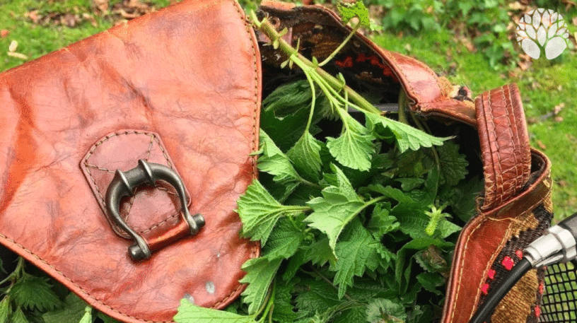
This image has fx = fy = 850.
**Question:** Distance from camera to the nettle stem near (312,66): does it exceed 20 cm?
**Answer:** Yep

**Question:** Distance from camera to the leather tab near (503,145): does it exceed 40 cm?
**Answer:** Yep

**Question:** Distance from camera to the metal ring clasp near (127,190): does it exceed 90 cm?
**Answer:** Nope

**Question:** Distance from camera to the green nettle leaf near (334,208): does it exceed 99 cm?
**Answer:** Nope

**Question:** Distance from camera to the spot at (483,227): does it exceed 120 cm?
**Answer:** Nope

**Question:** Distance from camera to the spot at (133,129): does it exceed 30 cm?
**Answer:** Yep

